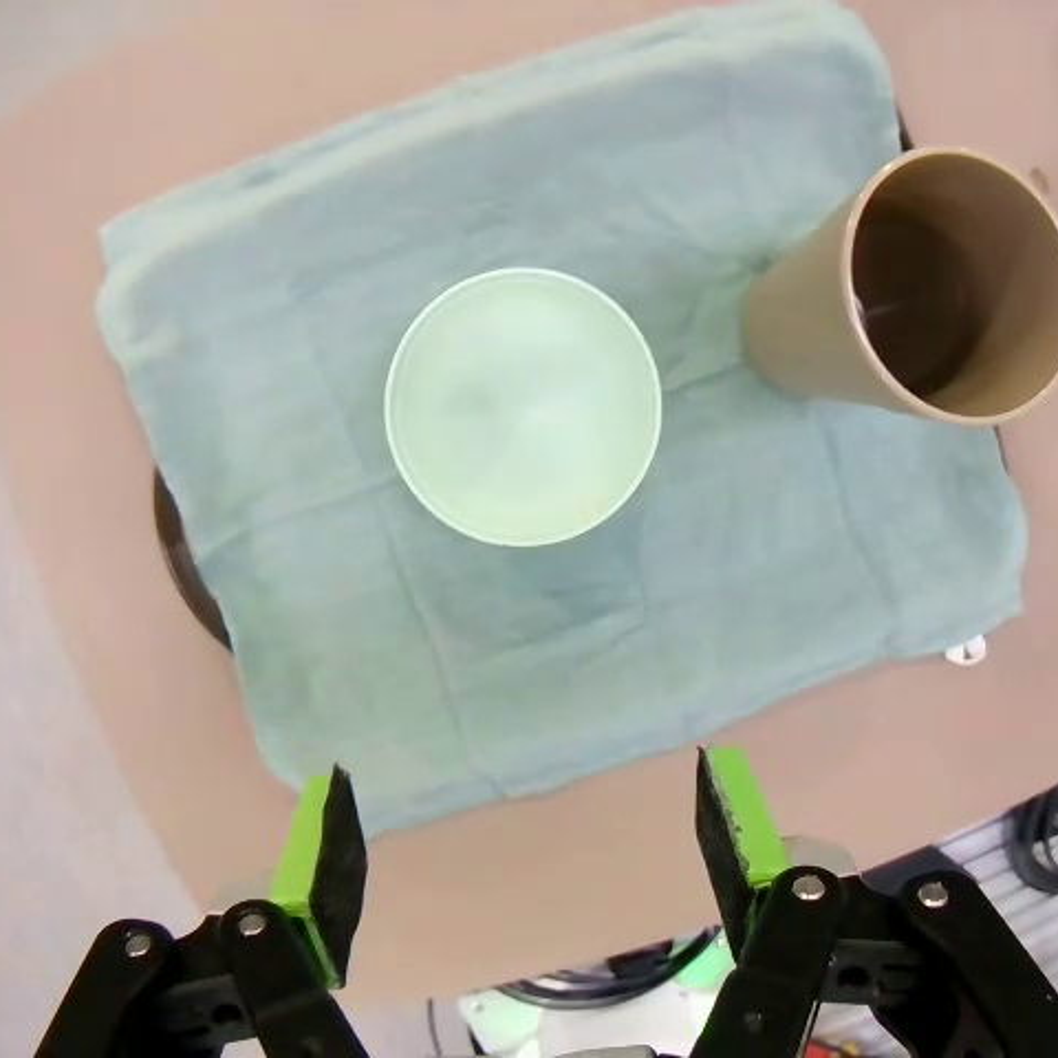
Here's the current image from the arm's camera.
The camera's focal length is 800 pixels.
Which half of the picture would contain the brown cup, left or right, after a flip that keeps the top and bottom edges where they are? left
To get rid of the brown cup with a single half-width crop, which side should I cut away, left or right? right
